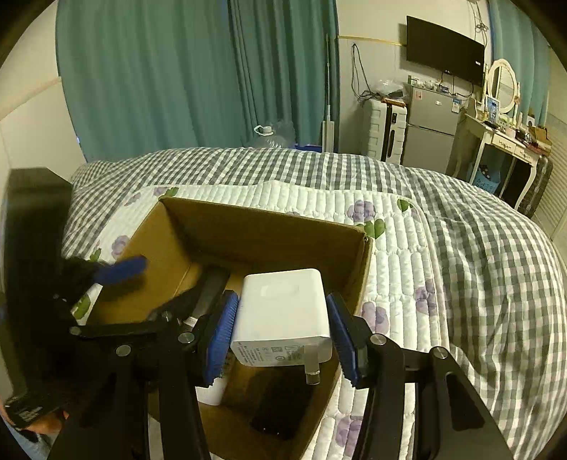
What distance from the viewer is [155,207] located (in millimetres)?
214

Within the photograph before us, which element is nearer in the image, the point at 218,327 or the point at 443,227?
the point at 218,327

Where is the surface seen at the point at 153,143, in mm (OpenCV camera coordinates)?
(-764, -516, 1069)

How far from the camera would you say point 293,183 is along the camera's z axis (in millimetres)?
377

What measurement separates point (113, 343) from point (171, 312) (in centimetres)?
4.7

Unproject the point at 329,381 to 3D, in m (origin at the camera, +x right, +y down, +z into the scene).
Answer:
(0.030, 0.096, 0.115)

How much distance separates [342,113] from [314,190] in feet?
5.79

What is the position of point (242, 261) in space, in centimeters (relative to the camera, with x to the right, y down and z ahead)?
(-5.2, 3.9, 27.5)

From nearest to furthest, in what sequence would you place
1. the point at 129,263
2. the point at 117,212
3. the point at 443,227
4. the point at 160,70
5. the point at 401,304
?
1. the point at 129,263
2. the point at 401,304
3. the point at 443,227
4. the point at 117,212
5. the point at 160,70

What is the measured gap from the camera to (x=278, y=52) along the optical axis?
1.50 m

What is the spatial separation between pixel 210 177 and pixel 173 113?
3.555ft

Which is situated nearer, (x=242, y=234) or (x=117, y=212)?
(x=242, y=234)

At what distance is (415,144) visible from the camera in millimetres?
1329

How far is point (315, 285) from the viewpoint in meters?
0.12

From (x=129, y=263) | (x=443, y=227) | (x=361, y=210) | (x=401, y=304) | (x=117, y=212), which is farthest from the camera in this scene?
(x=117, y=212)

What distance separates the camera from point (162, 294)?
243 mm

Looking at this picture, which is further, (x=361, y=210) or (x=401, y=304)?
(x=361, y=210)

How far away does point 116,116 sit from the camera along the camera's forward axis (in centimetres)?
77.6

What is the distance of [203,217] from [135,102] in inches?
46.54

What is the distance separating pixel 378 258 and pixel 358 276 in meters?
0.11

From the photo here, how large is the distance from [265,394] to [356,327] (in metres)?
0.15

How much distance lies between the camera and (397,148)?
1.39 m

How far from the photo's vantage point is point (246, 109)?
6.264 feet
